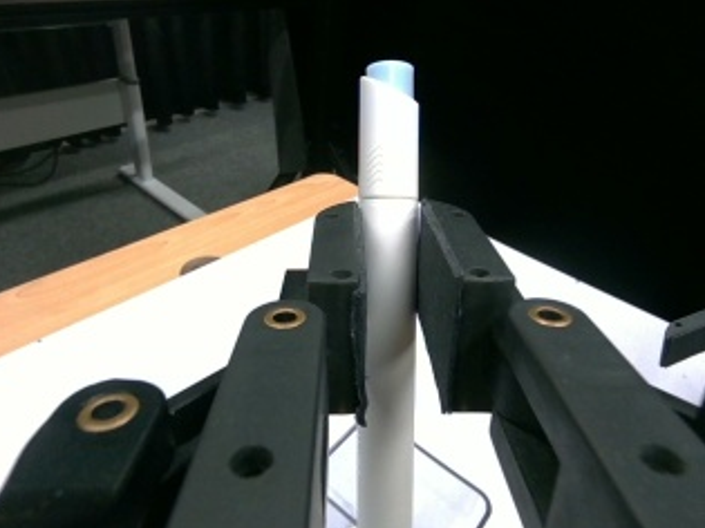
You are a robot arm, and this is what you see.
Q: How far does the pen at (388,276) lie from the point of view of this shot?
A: Roughly 99 millimeters
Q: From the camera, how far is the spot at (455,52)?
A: Roughly 911 millimeters
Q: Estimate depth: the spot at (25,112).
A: Roughly 1513 millimeters
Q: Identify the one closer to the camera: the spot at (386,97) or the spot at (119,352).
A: The spot at (386,97)
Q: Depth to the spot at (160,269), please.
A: Roughly 460 millimeters
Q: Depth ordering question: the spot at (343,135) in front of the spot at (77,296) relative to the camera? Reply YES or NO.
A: NO
